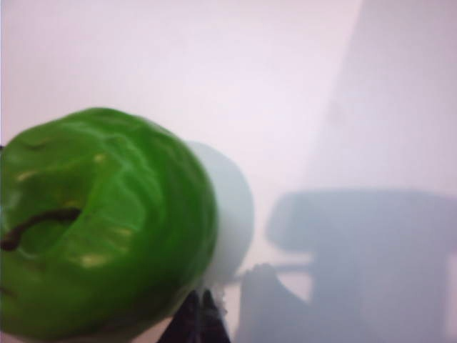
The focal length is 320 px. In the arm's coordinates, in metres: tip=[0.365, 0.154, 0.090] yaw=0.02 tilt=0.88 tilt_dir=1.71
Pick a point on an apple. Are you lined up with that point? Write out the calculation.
Apple: at (101, 229)
Where the gripper would land, going straight down: (231, 291)
Gap right in the picture ≈ -0.024 m
Gap up in the picture ≈ 0.016 m
Picture right, in the arm's axes = (cos(yaw), sin(yaw)) = (cos(0.02), sin(0.02)) = (1.000, 0.020)
Picture up, in the arm's axes = (-sin(yaw), cos(yaw)) = (-0.020, 1.000)
Move = gap right × picture right + gap up × picture up = -0.024 × (1.000, 0.020) + 0.016 × (-0.020, 1.000) = (-0.024, 0.016) m
New position = tip + move = (0.365, 0.154) + (-0.024, 0.016) = (0.341, 0.170) m
Distance to move = √((-0.024)² + 0.016²) = 0.029 m
Lined up (within 0.02 m)? 0.029 ≥ 0.02, so no
